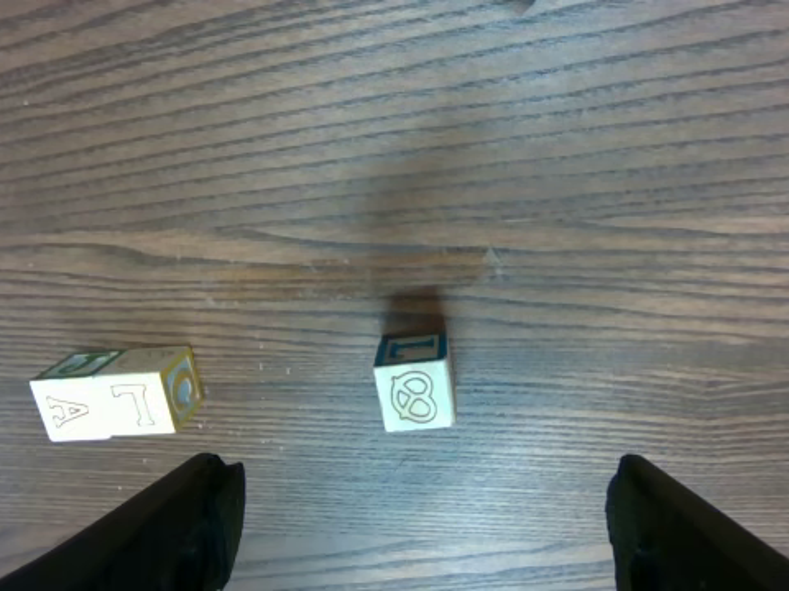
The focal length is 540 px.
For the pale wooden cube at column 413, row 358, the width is 2.9 centimetres.
